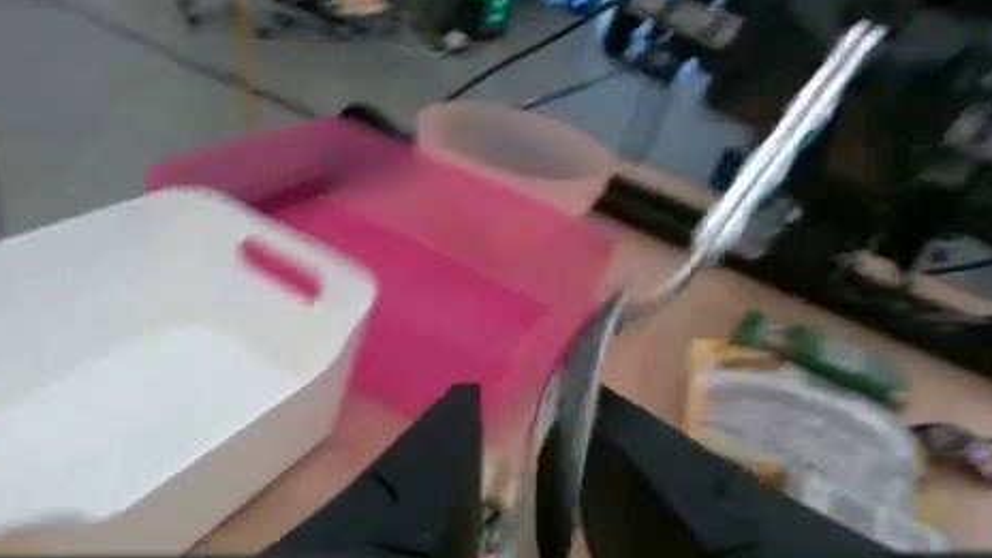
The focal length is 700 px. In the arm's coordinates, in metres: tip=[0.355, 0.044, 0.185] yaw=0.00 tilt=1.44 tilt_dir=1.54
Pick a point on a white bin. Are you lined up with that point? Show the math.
White bin: at (69, 383)
Going straight down, the gripper lands: below the picture
Offset right in the picture ≈ -0.165 m
Offset up in the picture ≈ 0.189 m
Picture right, in the arm's axes = (cos(yaw), sin(yaw)) = (cos(0.00), sin(0.00)) = (1.000, 0.000)
Picture up, in the arm's axes = (-sin(yaw), cos(yaw)) = (0.000, 1.000)
Move = offset right × picture right + offset up × picture up = -0.165 × (1.000, 0.000) + 0.189 × (0.000, 1.000) = (-0.165, 0.189) m
Target = tip + move = (0.355, 0.044) + (-0.165, 0.189) = (0.190, 0.233) m
Length of the move = √((-0.165)² + 0.189²) = 0.251 m
Lined up (within 0.02 m)? 0.251 ≥ 0.02, so no
